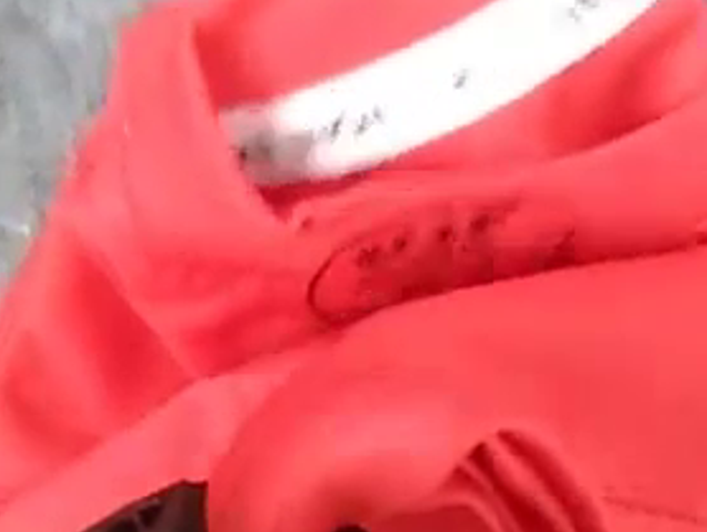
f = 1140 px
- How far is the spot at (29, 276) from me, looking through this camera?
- 6.3 in.
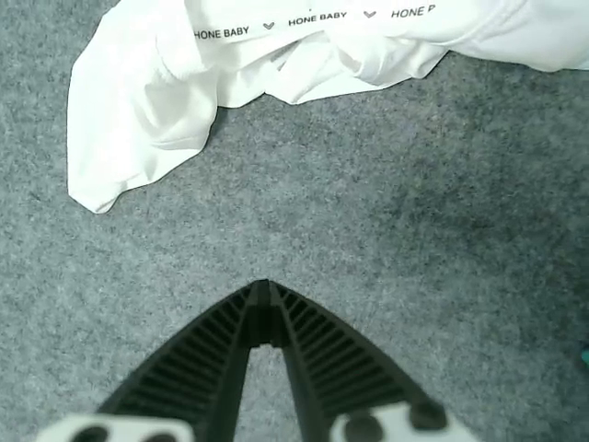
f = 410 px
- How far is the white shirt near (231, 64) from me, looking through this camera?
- 8.6 in.
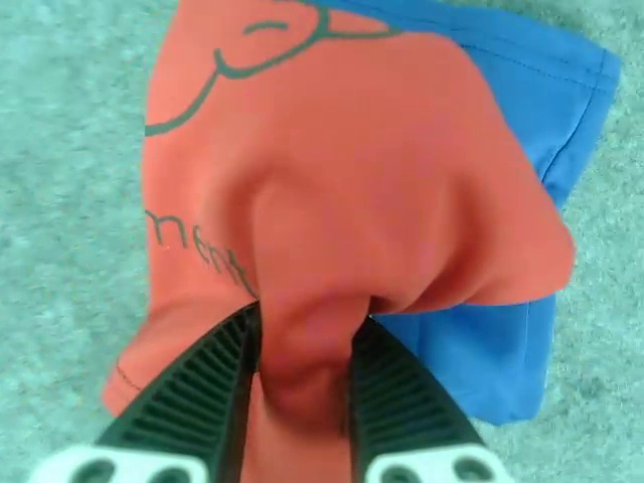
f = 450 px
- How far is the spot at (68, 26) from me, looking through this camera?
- 8.6 in.
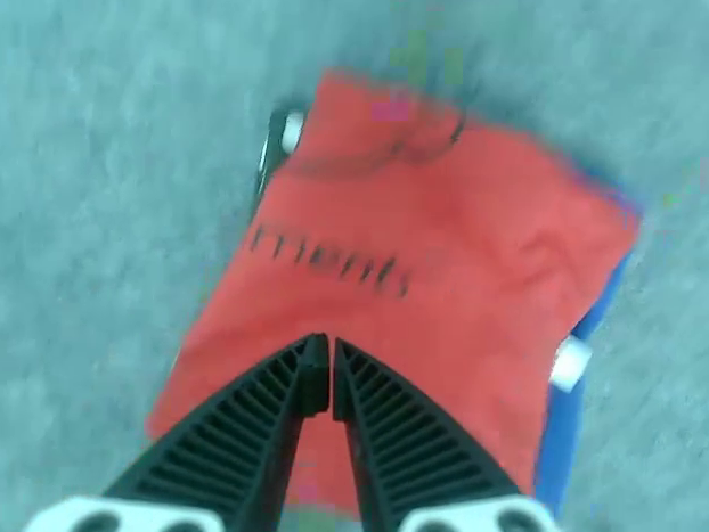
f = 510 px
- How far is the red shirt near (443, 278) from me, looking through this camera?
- 8.0 in.
